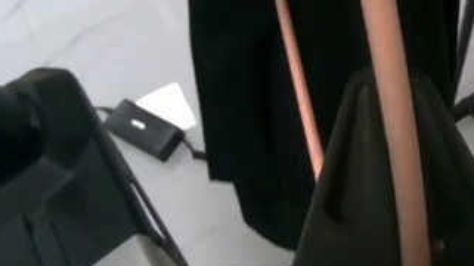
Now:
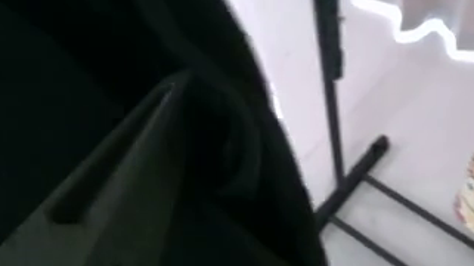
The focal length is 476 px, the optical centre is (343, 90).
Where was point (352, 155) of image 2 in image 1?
[466, 88]
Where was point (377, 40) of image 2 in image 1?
out of view
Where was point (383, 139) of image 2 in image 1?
out of view
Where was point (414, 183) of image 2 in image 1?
out of view
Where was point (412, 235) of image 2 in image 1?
out of view
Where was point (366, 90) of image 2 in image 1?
out of view
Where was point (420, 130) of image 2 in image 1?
out of view
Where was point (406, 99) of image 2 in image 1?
out of view
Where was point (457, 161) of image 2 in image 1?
out of view
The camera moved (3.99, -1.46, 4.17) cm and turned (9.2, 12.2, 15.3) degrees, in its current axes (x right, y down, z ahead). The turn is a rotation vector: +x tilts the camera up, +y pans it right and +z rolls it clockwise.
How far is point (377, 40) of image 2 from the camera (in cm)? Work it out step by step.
In image 1: out of view, so can't triangulate
Depth ~ 142.9 cm
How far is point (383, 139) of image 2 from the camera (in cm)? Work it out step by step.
In image 1: out of view, so can't triangulate
Depth ~ 124.2 cm
